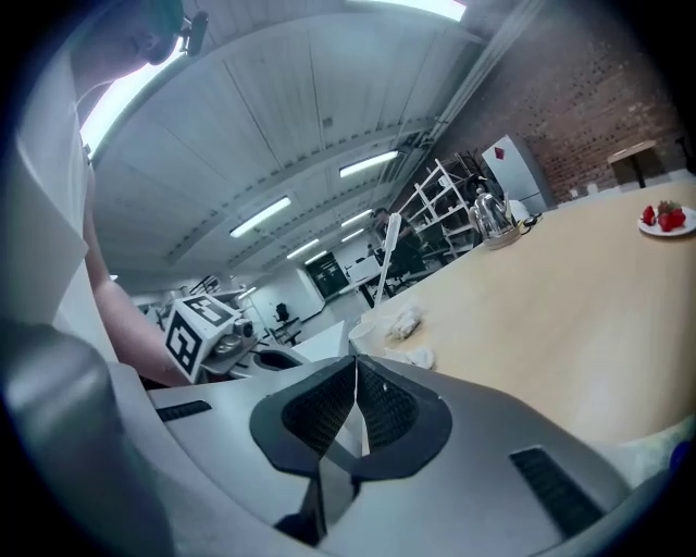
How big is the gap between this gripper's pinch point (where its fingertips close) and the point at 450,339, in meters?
0.25

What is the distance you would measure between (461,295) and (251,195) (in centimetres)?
293.9

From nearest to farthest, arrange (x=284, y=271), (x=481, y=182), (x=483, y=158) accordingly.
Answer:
(x=481, y=182) → (x=483, y=158) → (x=284, y=271)

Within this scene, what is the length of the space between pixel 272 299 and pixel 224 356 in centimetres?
535.3

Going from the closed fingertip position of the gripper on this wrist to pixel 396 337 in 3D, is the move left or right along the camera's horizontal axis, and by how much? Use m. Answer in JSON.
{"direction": "right", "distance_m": 0.102}

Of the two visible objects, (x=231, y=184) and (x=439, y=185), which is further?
(x=439, y=185)

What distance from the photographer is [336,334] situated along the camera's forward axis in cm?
64.1

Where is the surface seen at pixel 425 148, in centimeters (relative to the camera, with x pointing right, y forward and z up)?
(156.2, 298.2, 290.4)

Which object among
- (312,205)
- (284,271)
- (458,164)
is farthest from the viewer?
(284,271)

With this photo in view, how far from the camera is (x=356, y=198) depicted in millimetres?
4353

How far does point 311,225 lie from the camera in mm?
4495

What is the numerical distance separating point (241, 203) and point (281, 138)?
1.17 metres

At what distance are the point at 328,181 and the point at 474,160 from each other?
2791 millimetres

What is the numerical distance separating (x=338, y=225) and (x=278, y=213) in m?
1.99

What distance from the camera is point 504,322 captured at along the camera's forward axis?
21.4 cm

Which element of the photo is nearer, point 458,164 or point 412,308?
point 412,308

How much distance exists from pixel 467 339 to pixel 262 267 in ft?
18.01

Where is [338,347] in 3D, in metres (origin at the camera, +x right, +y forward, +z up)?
(-0.056, 0.508, -0.226)

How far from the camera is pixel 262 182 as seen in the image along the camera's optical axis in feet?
7.17

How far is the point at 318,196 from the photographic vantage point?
3599 mm

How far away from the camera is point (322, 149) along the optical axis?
87.71 inches

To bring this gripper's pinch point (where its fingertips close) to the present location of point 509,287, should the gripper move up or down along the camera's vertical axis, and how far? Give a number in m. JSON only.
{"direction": "up", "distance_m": 0.032}

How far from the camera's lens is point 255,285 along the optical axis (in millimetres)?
4734

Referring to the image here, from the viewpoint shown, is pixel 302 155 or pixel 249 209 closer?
pixel 302 155

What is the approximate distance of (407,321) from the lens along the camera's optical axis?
1.192 ft

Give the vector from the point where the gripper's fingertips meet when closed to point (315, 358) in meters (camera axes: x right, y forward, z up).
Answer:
(-0.126, 0.400, -0.214)

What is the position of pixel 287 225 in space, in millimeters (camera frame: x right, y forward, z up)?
(-1799, 4052, 1372)
